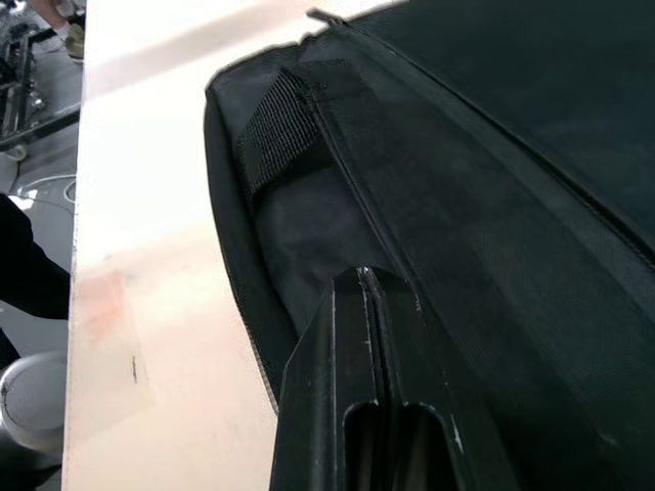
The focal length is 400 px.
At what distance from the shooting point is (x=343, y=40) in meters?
0.178

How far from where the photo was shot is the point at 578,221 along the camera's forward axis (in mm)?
103

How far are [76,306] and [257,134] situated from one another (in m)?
0.145

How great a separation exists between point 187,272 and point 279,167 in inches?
3.63

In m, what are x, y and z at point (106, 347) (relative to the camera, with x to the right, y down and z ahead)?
(-0.105, 0.049, 0.189)

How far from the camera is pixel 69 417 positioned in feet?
0.569

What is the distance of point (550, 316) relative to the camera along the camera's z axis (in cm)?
8.9

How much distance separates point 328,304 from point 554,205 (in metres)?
0.072

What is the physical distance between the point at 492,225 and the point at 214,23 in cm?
32.9

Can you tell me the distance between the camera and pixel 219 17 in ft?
1.120

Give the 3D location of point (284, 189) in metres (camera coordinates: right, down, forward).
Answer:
(-0.016, -0.019, 0.145)

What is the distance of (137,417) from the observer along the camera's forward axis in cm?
16.6

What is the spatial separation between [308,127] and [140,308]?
130mm

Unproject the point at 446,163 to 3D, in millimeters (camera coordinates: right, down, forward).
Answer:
(35, -24, 119)

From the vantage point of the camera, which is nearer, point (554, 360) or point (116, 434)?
point (554, 360)

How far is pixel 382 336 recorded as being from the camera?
0.219 ft

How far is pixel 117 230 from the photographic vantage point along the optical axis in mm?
230

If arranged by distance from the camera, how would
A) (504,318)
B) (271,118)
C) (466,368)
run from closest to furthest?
(466,368) → (504,318) → (271,118)

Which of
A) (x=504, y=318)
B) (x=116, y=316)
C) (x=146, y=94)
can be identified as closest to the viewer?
(x=504, y=318)

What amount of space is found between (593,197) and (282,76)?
101mm

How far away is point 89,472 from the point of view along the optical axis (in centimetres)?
15.9

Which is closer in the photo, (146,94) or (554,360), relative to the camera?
(554,360)

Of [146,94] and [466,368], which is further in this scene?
[146,94]
